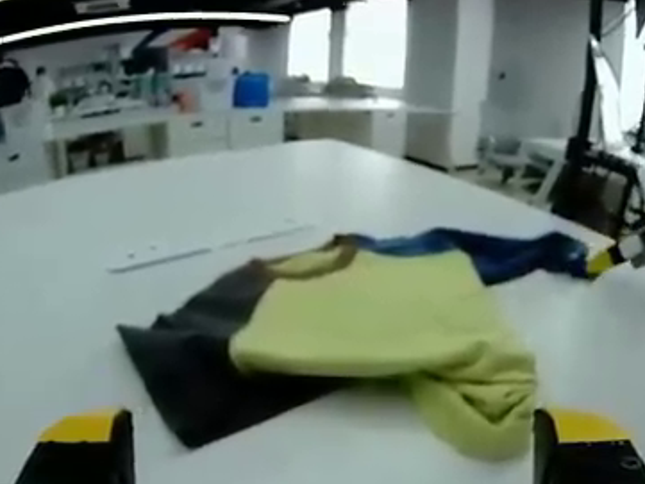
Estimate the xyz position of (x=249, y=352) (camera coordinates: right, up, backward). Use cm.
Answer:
(-5.1, -7.6, -25.2)

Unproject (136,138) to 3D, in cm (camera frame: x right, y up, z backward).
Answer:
(-229.6, 129.2, -417.7)

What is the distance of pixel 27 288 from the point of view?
1.167ft

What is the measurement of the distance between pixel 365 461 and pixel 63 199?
766 mm

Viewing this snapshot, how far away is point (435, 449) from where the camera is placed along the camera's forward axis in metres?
0.211

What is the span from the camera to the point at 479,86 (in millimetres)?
3989

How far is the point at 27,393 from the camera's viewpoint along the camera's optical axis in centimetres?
21.9

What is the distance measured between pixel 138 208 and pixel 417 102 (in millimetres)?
4308

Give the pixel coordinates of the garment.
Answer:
(352, 343)

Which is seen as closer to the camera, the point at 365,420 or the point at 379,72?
the point at 365,420

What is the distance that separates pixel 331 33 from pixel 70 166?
443.8 cm

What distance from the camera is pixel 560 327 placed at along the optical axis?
12.85 inches

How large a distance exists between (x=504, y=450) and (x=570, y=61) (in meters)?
5.036

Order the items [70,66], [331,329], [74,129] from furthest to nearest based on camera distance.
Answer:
[70,66] → [74,129] → [331,329]

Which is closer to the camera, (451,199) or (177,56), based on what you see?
(451,199)

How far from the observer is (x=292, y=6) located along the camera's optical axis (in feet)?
19.541

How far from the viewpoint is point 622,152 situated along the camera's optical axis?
0.599 meters

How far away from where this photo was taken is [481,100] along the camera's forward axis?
4.077m
